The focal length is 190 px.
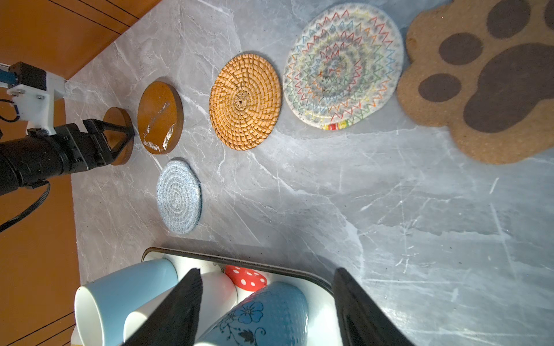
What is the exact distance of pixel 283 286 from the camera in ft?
0.676

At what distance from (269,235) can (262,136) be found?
0.110m

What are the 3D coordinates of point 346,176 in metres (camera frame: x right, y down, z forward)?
(0.073, 0.008, 0.187)

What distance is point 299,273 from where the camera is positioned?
19.6cm

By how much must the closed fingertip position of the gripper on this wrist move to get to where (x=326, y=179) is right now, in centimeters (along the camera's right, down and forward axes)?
(5.8, -3.9, 10.2)

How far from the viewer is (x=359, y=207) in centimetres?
18.2

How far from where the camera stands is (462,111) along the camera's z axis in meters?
0.141

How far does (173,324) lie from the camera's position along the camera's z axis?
68 millimetres

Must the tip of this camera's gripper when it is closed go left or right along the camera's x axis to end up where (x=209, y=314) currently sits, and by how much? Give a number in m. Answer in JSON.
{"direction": "left", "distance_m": 0.064}

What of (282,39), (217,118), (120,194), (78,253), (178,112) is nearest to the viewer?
(282,39)

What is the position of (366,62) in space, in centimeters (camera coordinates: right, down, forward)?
(8.4, -8.6, 16.9)

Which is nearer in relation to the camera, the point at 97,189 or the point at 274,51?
the point at 274,51

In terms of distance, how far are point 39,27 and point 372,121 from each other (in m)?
0.620

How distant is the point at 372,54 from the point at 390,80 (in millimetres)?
26

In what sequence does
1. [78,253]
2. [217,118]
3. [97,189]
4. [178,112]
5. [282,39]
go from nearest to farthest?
[282,39] → [217,118] → [178,112] → [97,189] → [78,253]

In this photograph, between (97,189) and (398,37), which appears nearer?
(398,37)

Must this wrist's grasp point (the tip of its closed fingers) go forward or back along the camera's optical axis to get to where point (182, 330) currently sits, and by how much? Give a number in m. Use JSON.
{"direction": "back", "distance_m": 0.018}

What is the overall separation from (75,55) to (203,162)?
1.600 feet

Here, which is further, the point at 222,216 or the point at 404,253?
the point at 222,216

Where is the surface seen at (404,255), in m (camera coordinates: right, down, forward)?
(0.116, 0.071, 0.167)

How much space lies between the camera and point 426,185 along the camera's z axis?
15.8 cm

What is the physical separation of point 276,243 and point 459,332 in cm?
16.4

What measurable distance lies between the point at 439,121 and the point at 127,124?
0.458 meters

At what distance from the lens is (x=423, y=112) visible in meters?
0.152

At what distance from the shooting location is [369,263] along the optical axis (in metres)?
0.180

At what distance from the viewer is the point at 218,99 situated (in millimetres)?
255

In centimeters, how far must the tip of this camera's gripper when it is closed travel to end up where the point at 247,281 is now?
17.6
